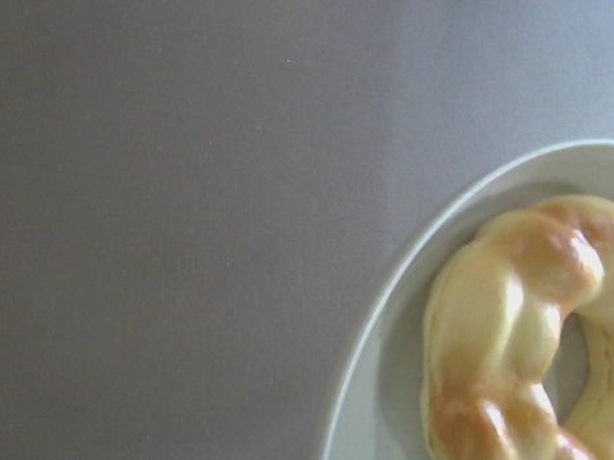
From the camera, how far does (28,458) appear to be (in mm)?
259

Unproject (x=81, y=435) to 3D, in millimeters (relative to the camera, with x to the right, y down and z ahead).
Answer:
(-102, 93, 270)

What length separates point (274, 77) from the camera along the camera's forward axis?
1.036ft

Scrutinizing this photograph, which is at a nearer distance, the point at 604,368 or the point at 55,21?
the point at 604,368

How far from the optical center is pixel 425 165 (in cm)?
36.2

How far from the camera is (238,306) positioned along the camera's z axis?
306mm

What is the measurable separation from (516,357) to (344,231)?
0.548 feet

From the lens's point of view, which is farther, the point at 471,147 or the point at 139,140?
the point at 471,147

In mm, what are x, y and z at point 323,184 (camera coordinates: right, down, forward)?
(9, -25, 330)

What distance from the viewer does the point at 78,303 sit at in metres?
0.270

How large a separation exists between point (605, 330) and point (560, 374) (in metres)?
0.020

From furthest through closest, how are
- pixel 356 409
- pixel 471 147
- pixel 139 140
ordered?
pixel 471 147
pixel 139 140
pixel 356 409

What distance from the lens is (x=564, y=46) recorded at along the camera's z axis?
0.423m

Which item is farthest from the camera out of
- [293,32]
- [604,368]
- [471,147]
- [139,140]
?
[471,147]

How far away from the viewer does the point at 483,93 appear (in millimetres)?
385

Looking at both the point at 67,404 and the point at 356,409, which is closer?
the point at 356,409

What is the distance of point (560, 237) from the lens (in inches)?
7.34

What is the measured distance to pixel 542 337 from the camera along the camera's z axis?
0.588 ft

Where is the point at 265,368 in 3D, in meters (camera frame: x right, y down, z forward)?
(-0.021, 0.072, 0.314)

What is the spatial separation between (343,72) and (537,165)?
0.160 meters

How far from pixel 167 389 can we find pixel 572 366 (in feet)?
0.581

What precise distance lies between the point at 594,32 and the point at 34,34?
0.369 metres

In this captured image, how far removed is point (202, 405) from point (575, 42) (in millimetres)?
343
